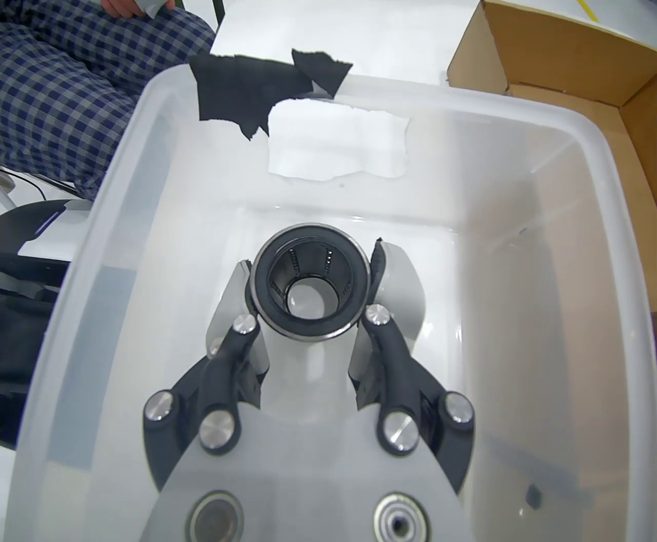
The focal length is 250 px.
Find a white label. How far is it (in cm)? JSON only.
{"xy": [337, 147], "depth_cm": 12.8}
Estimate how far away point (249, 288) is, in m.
0.106
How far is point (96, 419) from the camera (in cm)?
8.7
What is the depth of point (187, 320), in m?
0.162
